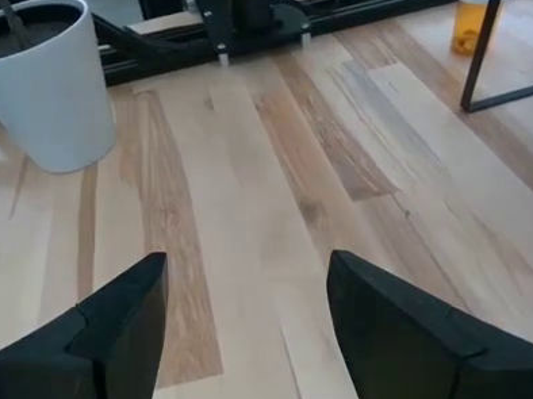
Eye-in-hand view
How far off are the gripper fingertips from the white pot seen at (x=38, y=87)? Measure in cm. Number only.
33.8
